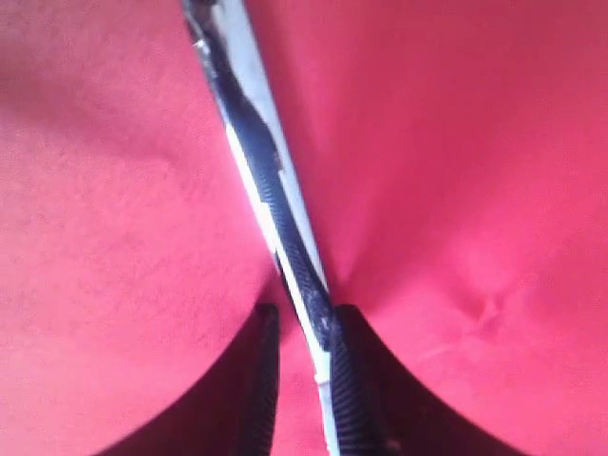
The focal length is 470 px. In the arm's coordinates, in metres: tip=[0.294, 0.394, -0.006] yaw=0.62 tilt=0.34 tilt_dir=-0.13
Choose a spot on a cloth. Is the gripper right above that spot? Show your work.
Cloth: pixel (446, 123)
Where the gripper would land: (305, 332)
Error right in the image ~ 0.030 m
Error up in the image ~ 0.055 m
Image right, in the arm's axes = (cos(yaw), sin(yaw)) = (cos(0.62), sin(0.62)) = (0.814, 0.581)
Image up, in the arm's axes = (-sin(yaw), cos(yaw)) = (-0.581, 0.814)
Move = error right * image right + error up * image up = 0.030 * (0.814, 0.581) + 0.055 * (-0.581, 0.814) = (-0.008, 0.062) m
Goal = tip + move = (0.294, 0.394) + (-0.008, 0.062) = (0.286, 0.456) m
Length of the move = sqrt((-0.008)**2 + 0.062**2) = 0.063 m
Lined up (within 0.02 m)? 0.063 >= 0.02, so no
